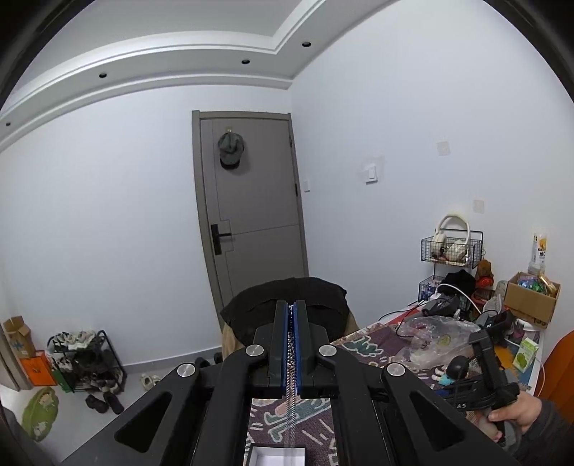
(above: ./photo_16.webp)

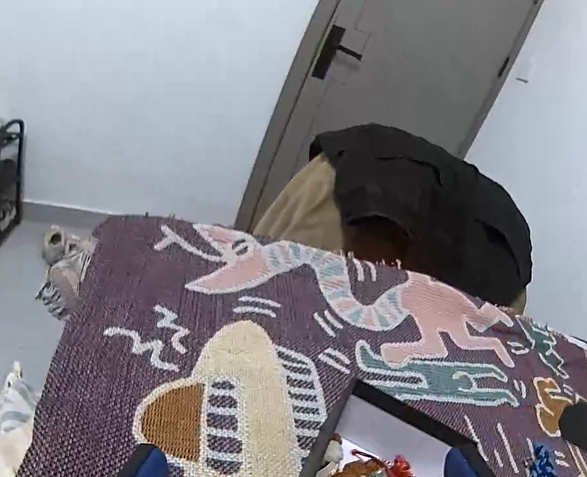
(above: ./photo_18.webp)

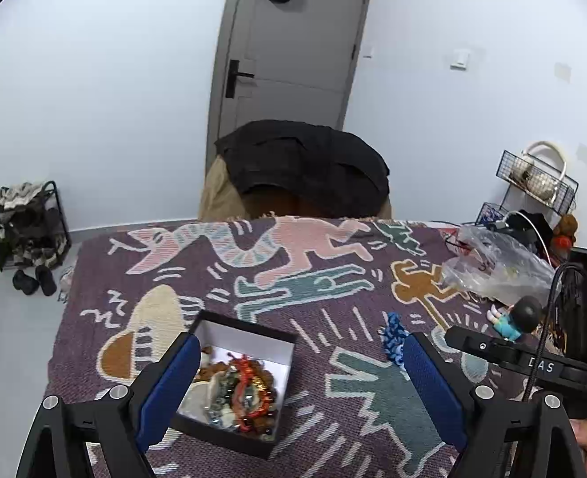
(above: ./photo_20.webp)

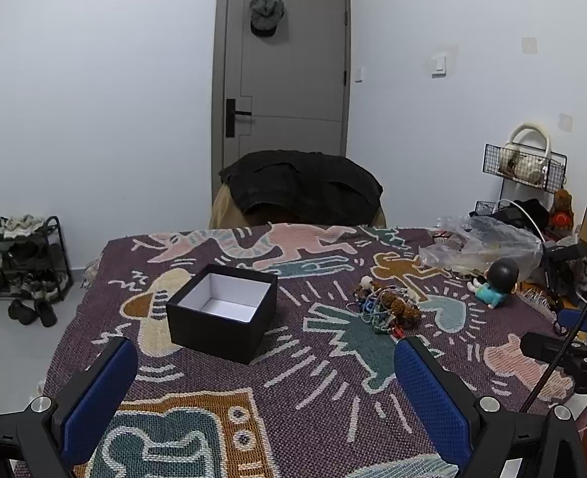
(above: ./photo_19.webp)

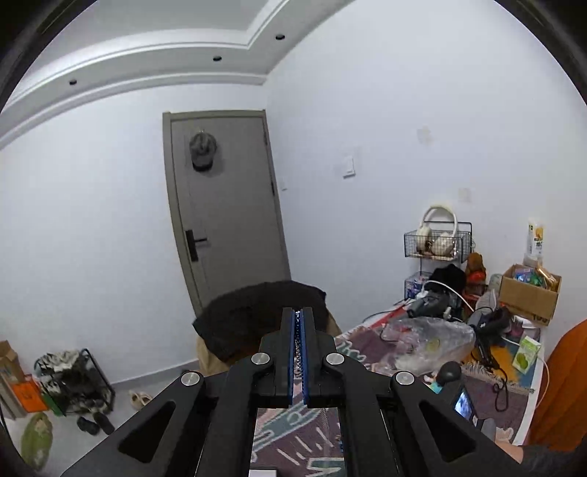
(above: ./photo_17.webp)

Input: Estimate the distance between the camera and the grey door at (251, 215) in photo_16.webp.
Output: 175.0 cm
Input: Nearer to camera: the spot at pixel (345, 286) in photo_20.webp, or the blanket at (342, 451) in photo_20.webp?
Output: the blanket at (342, 451) in photo_20.webp
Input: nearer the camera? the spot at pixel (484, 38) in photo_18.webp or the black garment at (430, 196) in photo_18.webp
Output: the black garment at (430, 196) in photo_18.webp
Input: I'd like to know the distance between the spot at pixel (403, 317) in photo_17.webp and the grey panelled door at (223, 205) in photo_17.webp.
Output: 146.6 cm
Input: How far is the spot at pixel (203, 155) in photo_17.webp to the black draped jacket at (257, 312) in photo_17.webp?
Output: 122.1 cm
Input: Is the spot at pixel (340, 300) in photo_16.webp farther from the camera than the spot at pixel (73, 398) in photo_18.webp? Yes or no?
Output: yes
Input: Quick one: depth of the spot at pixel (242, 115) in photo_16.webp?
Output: 158.1 cm
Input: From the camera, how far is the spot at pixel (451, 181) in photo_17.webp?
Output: 70.8 cm
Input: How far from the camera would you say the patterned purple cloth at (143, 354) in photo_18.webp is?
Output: 27.8 cm
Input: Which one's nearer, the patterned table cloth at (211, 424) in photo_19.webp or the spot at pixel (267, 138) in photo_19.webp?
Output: the patterned table cloth at (211, 424) in photo_19.webp
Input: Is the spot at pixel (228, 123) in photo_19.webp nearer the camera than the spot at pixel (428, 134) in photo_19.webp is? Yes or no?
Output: no
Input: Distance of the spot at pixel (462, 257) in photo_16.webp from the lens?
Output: 68.7 cm
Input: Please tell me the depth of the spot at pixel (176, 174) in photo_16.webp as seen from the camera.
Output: 143.9 cm
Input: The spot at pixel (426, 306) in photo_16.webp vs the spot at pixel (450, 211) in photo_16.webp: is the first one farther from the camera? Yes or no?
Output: no
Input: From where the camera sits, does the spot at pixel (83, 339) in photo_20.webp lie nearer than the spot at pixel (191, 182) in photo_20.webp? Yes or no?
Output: yes
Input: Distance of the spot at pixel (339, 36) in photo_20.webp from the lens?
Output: 138.7 cm
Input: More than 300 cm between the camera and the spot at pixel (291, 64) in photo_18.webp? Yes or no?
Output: no
